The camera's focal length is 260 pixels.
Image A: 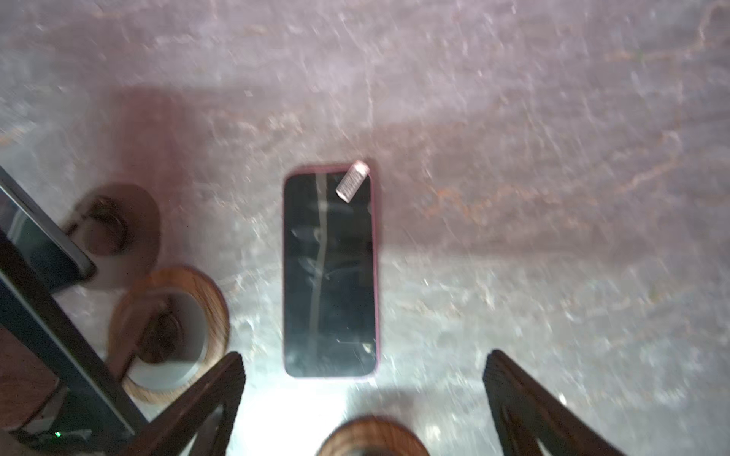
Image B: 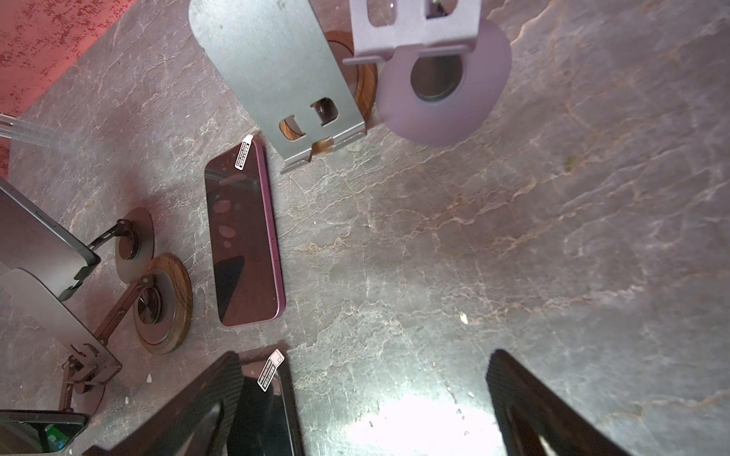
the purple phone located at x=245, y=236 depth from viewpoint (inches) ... 8.7
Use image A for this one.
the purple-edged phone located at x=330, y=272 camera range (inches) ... 7.6
